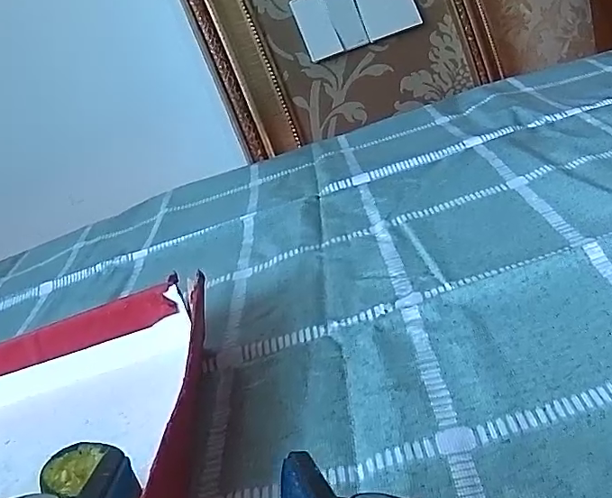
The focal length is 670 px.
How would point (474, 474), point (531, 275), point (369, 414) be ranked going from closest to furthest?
point (474, 474)
point (369, 414)
point (531, 275)

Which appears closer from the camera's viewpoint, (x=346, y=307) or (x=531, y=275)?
(x=531, y=275)

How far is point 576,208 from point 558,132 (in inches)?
5.37

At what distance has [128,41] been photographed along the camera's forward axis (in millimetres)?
856

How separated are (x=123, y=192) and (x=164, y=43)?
21.3 cm

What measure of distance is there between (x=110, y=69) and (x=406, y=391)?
2.438 feet

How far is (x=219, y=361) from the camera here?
1.043 feet

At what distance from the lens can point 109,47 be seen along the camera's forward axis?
85.2 cm

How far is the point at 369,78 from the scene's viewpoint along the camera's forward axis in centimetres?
90.4

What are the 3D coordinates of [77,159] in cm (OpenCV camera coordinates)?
(-30.8, -12.6, 87.9)

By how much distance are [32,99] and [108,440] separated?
0.69 metres

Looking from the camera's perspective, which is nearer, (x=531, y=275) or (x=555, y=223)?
(x=531, y=275)

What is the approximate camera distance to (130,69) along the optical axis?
34.10 inches

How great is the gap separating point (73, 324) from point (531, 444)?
23.9 centimetres

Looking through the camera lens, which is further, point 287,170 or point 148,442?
point 287,170

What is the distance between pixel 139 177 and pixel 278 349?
0.65 meters

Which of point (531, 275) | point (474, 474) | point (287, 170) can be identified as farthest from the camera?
point (287, 170)

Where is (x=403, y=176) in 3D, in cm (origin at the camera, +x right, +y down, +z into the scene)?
(6.9, -5.2, 47.4)

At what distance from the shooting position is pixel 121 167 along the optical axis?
0.90 metres

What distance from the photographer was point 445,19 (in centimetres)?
91.6

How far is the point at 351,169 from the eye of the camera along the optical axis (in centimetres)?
53.3

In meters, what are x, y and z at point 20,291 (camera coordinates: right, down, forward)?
(-0.247, 0.035, 0.548)

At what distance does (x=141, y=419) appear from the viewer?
0.29 m
